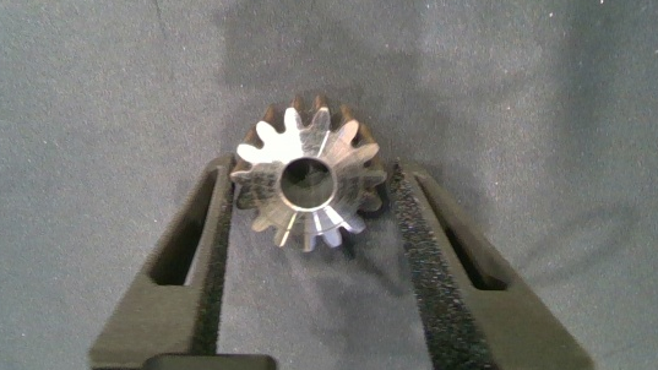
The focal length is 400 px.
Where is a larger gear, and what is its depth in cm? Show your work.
Location: (309, 180)
Edges: (284, 114), (339, 244)
Span in the image = sqrt((339 - 284)^2 + (244 - 114)^2) = 141 px
Actual span: about 4.4 cm
Distance from the camera = focal length * actual span / span in the image = 400 * 4.4 / 141 = 12.5 cm
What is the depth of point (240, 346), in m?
0.165
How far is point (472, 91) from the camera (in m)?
0.126
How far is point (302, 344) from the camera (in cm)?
16.3
